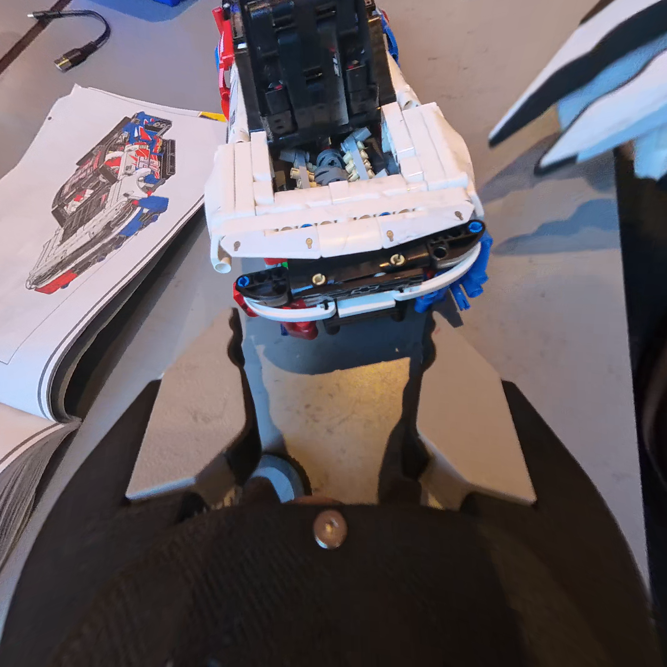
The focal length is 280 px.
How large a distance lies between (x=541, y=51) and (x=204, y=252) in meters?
0.325

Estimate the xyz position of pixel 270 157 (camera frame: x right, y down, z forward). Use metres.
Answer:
(-0.029, -0.081, 0.129)

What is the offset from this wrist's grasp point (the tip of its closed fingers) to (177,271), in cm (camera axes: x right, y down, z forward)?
(-10.8, -2.8, 4.1)

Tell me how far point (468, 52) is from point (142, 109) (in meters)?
0.294

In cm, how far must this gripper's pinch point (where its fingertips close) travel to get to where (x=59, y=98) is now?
36.6

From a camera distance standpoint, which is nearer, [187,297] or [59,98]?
[187,297]

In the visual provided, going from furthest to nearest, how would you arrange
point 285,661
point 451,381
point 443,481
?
point 451,381
point 443,481
point 285,661

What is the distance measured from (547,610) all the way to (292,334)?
0.371 ft

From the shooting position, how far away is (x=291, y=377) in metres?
0.162

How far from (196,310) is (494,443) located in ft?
0.579

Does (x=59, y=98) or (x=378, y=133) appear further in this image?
(x=59, y=98)

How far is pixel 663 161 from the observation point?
137mm

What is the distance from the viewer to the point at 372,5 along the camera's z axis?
4.76 inches

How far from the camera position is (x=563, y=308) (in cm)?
16.1

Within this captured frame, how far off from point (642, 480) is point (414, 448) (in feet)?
0.906

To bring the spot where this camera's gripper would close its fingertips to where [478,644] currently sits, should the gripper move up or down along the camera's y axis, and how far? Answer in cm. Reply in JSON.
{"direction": "down", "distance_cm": 5.8}

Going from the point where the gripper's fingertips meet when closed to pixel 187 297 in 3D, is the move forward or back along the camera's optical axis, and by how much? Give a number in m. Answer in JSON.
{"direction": "forward", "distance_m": 0.033}

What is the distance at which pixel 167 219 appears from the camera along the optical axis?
19.3 centimetres

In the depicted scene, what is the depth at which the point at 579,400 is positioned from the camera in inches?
5.67

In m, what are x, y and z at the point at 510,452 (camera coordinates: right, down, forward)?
(0.042, 0.028, 0.067)

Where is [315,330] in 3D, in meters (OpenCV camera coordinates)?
(-0.008, -0.001, 0.132)

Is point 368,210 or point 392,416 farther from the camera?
point 392,416

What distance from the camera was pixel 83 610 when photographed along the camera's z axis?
0.143ft

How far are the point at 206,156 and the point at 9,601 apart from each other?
291 millimetres

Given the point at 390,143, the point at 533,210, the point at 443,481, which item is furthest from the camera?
the point at 533,210

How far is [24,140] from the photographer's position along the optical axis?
0.258 metres

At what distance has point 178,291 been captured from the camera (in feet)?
0.615
